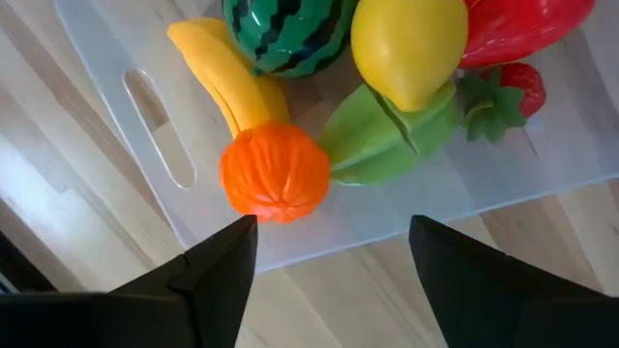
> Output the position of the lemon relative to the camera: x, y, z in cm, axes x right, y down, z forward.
(3.4, -4.7, 11.0)
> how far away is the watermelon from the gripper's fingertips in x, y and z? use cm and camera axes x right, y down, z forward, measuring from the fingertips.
(-2.1, -7.6, 1.5)
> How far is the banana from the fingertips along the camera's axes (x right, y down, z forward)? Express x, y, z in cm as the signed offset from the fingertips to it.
(-5.4, -7.2, 4.3)
